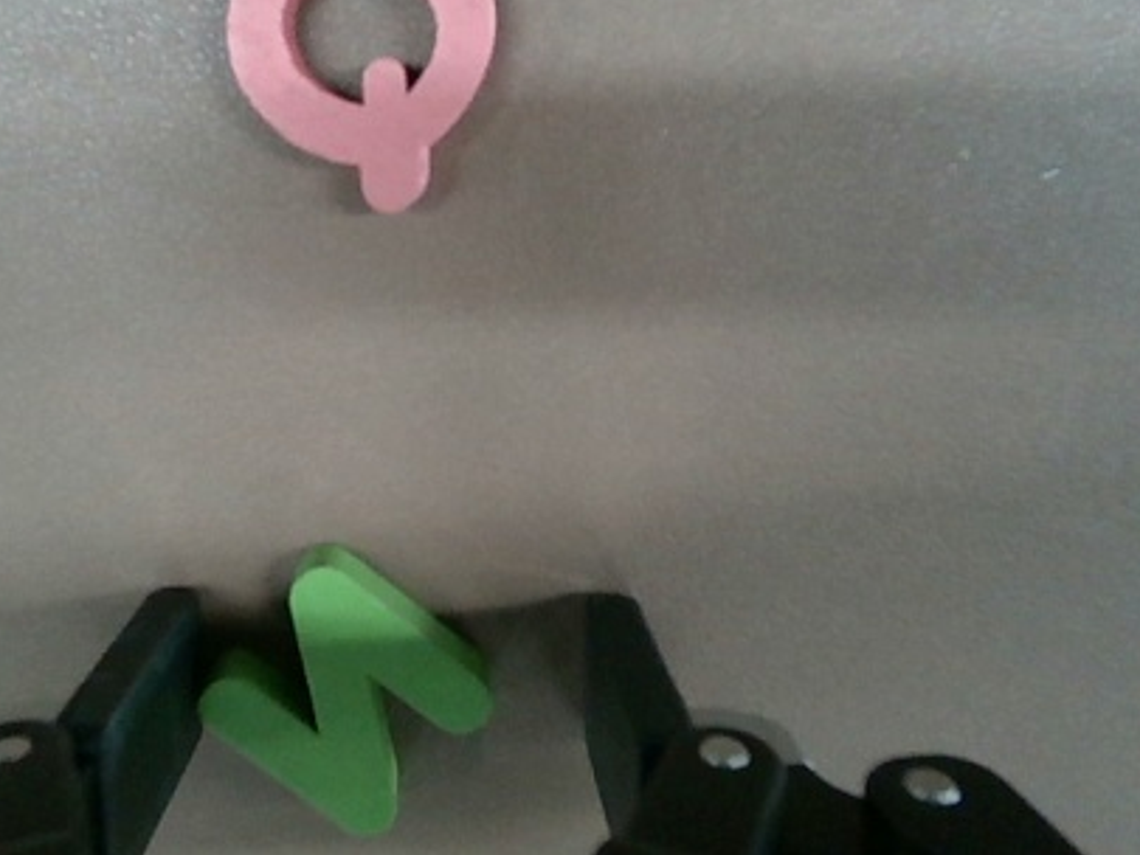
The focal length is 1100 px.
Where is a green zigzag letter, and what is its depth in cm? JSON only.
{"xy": [347, 696], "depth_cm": 14.6}
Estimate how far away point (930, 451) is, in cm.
14.9
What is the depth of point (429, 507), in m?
0.151
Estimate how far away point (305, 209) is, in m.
0.145
